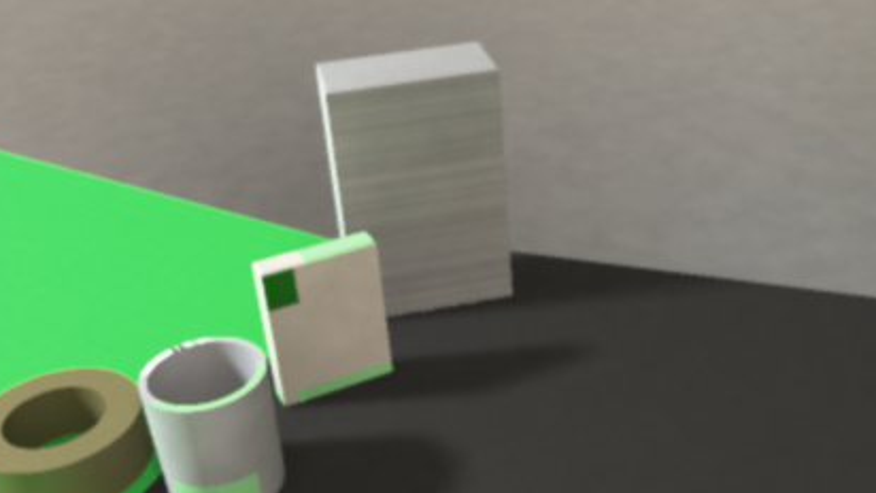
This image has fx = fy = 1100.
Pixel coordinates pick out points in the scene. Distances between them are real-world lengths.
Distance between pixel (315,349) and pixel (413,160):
76mm
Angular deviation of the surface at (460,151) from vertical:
0°
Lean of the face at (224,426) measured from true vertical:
1°
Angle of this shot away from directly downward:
62°
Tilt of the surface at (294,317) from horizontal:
90°
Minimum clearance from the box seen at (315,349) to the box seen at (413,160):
27mm
